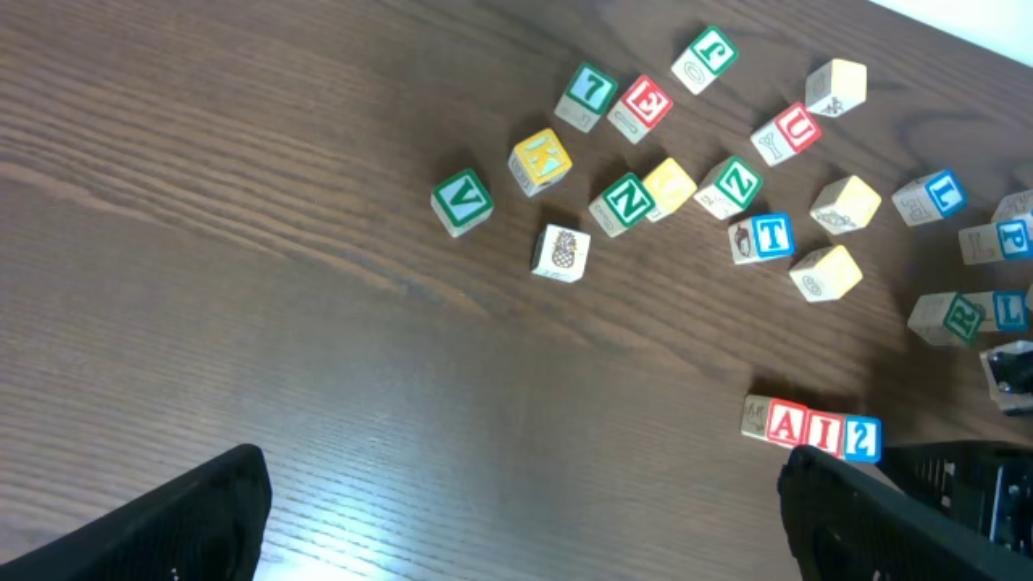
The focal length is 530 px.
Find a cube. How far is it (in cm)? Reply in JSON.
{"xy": [460, 199], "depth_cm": 33.6}
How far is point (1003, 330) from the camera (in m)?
0.400
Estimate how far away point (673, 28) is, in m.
0.411
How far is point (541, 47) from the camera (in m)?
0.389
